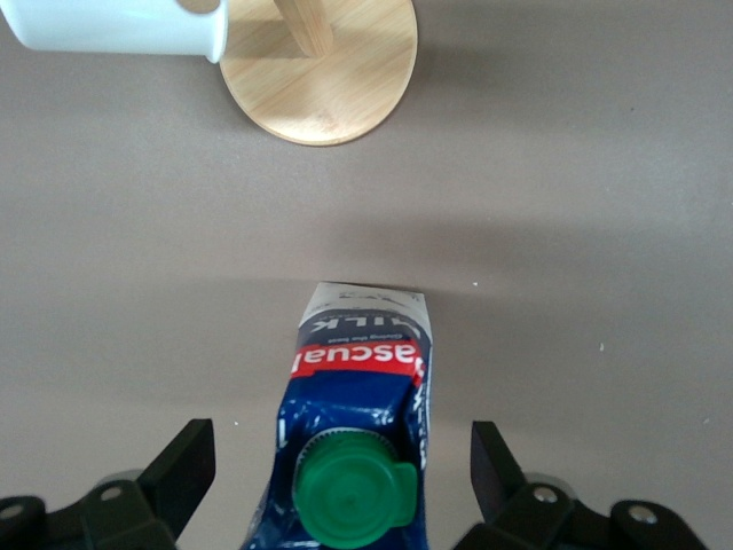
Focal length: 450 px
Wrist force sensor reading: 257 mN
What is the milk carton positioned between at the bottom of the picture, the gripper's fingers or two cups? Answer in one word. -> Fingers
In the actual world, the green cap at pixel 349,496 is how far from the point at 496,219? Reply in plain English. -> It comes to 22.7 cm.
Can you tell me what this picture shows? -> A blue milk carton with a green cap sits between two black gripper fingers on a grey surface, with a round wooden base and a white cup at the top.
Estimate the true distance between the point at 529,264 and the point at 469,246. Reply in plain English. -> It's about 4.4 cm.
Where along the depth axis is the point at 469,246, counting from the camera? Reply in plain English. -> I'd say 30.7 cm.
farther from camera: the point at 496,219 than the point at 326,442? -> Yes.
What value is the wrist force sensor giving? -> The wrist force sensor reads 257 mN.
